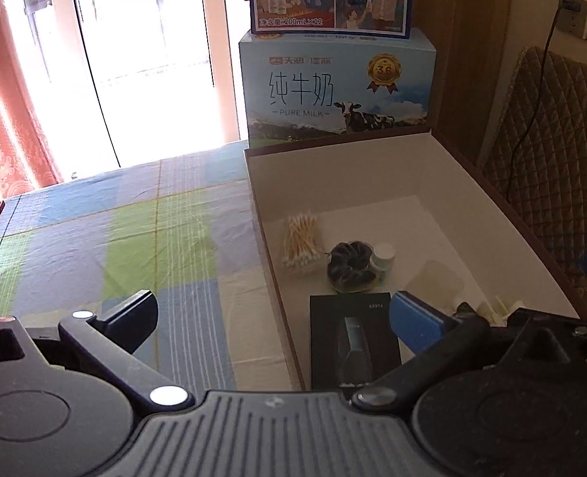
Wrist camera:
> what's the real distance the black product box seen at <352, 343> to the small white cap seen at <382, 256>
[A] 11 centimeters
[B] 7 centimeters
[A] 11 centimeters
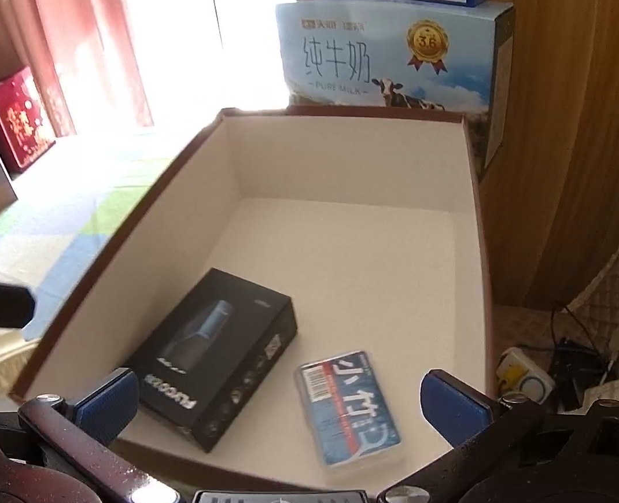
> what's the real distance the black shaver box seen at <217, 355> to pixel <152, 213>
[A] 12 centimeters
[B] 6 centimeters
[A] 12 centimeters
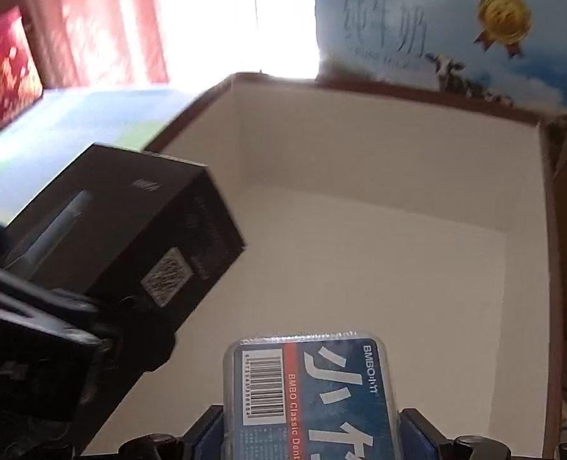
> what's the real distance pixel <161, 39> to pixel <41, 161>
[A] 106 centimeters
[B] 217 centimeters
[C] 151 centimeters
[A] 106 centimeters
